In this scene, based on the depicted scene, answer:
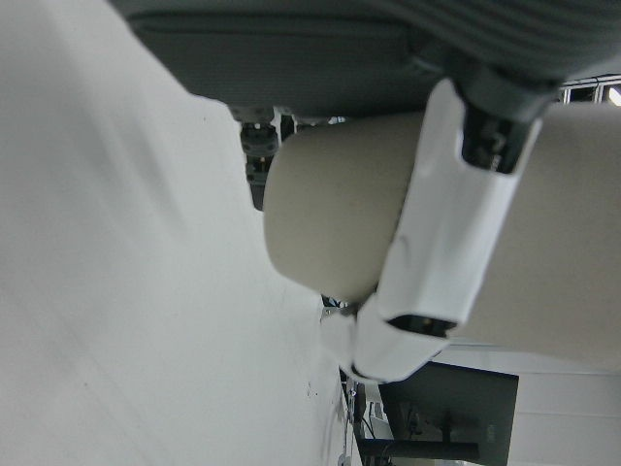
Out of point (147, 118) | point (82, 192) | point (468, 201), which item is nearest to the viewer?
point (468, 201)

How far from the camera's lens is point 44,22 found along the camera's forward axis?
23.6 centimetres

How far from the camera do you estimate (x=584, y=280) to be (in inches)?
3.45

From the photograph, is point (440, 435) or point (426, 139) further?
point (440, 435)

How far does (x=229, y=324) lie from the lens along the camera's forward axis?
42.1cm

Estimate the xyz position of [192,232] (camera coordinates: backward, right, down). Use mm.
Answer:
(-364, -97, 1)

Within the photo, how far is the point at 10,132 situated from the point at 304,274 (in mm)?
184

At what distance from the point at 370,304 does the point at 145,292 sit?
0.244 m

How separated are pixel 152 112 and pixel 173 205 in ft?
0.226

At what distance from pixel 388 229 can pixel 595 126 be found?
4.7cm

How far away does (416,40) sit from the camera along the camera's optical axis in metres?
0.074

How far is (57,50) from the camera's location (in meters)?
0.244

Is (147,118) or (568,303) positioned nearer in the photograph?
(568,303)

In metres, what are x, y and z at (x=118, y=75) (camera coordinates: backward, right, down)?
(-0.289, -0.125, -0.101)

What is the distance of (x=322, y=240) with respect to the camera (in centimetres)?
10.6

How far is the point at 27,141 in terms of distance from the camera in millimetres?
224

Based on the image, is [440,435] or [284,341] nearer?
[284,341]

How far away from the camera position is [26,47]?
226 mm

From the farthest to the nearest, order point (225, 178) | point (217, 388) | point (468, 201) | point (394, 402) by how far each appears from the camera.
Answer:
1. point (394, 402)
2. point (225, 178)
3. point (217, 388)
4. point (468, 201)

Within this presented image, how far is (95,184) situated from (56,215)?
34 mm

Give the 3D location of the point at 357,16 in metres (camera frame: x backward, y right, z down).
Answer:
(-0.073, 0.007, -0.035)

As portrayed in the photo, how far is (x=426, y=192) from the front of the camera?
0.082 m

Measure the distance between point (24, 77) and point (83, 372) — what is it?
0.525 feet
